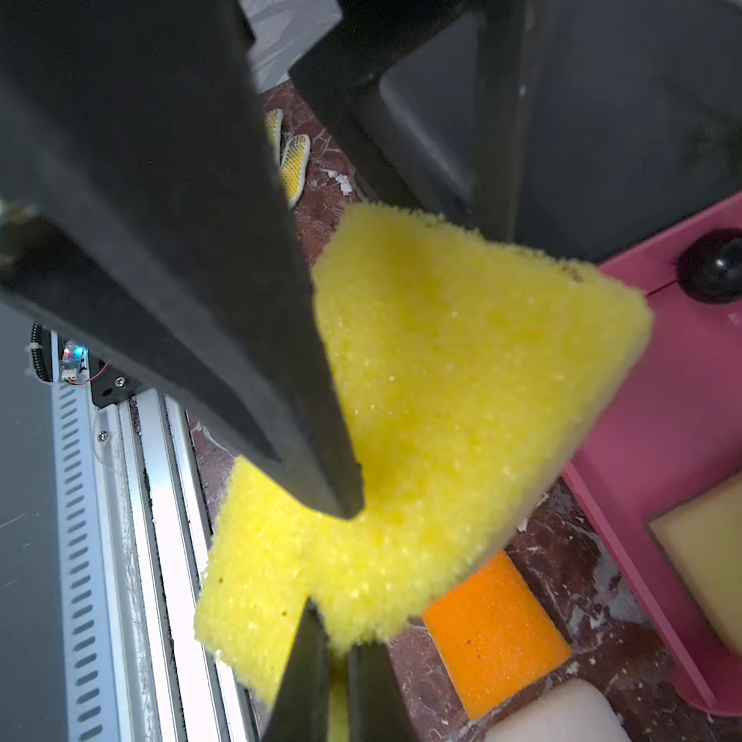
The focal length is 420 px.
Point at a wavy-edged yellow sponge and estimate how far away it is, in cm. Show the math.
Pixel: (486, 344)
Opposite edges: (259, 694), (513, 246)
Span in pixels = √((513 − 259)² + (694 − 246)²) = 515 px
True span ≈ 9.8 cm
Depth = focal length × true span ÷ span in pixels = 420 × 9.8 ÷ 515 = 8.0 cm
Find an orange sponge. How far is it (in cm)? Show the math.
Pixel: (498, 640)
Opposite edges: (444, 663), (538, 602)
Span in pixels = √((538 − 444)² + (663 − 602)²) = 112 px
True span ≈ 6.7 cm
Depth = focal length × true span ÷ span in pixels = 420 × 6.7 ÷ 112 = 25.1 cm
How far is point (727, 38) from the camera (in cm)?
18.9
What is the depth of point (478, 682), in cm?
24.7
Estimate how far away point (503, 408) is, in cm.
7.3
